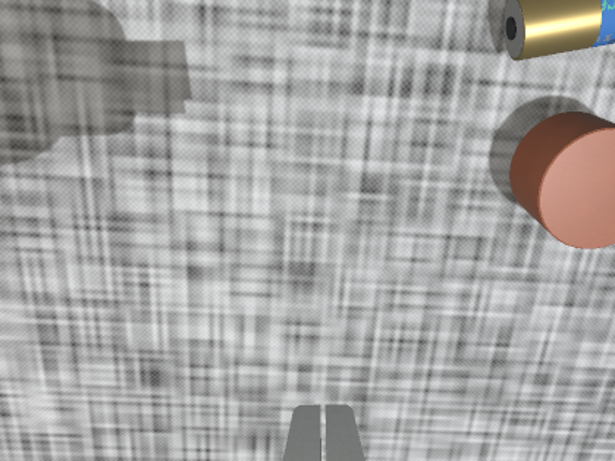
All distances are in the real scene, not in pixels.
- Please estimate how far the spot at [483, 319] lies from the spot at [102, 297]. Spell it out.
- sixteen centimetres
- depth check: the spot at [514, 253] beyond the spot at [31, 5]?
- yes
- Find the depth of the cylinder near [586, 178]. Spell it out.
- nineteen centimetres
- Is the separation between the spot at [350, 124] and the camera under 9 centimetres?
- no
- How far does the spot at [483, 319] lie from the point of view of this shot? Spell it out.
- twenty-four centimetres
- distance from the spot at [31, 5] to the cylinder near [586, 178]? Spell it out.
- nineteen centimetres
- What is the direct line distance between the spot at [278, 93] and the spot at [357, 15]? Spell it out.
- four centimetres
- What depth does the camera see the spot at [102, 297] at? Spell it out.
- twenty-four centimetres
